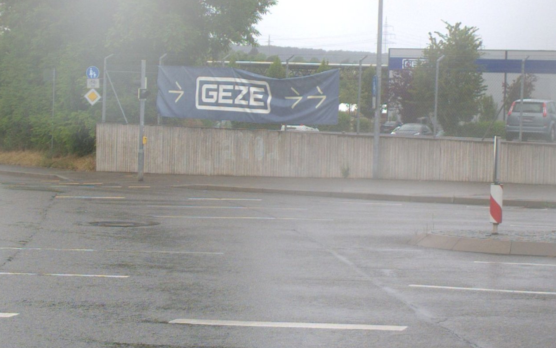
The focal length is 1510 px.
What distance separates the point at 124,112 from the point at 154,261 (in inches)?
1262

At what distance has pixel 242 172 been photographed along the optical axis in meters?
43.1

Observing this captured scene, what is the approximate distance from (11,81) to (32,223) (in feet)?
159

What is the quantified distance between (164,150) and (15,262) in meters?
28.6

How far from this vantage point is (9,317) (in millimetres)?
11912

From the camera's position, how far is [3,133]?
228ft

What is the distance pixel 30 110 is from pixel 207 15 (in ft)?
52.7

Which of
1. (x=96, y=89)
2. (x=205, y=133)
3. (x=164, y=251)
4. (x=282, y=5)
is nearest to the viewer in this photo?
(x=164, y=251)

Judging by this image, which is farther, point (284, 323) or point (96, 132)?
point (96, 132)

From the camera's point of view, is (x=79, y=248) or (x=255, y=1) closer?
(x=79, y=248)

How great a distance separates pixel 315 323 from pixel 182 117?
3797 centimetres

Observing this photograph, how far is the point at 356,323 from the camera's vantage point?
1173 centimetres

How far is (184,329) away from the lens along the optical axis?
36.7 ft

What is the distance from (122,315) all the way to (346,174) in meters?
28.7

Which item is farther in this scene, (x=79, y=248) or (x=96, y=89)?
(x=96, y=89)

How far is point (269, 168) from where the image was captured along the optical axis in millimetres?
42397

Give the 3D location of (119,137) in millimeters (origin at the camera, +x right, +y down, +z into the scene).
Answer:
(-4895, -1113, 46525)

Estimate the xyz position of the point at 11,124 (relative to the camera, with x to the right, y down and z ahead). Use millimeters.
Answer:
(-12113, -2245, 68552)

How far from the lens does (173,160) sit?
45.0 metres

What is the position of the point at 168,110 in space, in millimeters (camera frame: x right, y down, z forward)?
(-3506, -2033, 48441)

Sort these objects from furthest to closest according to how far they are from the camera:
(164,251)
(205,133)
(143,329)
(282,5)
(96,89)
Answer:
1. (96,89)
2. (282,5)
3. (205,133)
4. (164,251)
5. (143,329)

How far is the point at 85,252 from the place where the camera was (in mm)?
18133

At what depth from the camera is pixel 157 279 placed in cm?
1491
